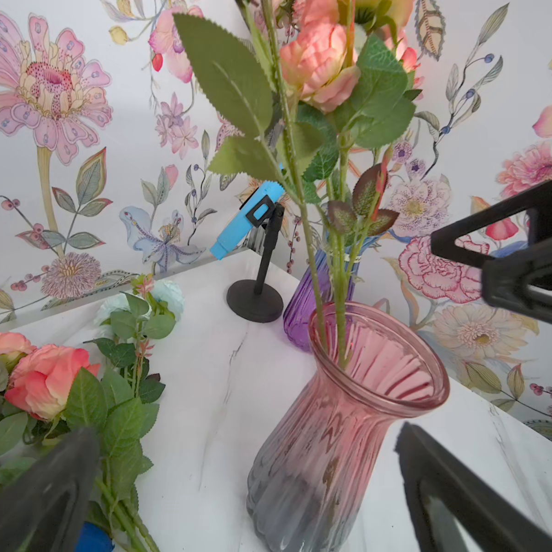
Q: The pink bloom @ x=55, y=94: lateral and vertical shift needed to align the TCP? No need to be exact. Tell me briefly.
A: That's 24 cm to the left and 10 cm up.
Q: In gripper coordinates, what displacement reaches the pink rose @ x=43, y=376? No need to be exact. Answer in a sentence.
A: The gripper should go 19 cm to the left, 13 cm down and 15 cm forward.
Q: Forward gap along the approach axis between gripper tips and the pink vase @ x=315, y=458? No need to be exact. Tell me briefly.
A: Approximately 9 cm.
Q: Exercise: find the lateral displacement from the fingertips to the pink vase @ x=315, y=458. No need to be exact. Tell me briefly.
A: It's 5 cm to the right.
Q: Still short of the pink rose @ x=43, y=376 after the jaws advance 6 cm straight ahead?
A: Yes.
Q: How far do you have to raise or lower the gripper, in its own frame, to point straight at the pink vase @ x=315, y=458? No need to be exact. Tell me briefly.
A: It's 14 cm down.
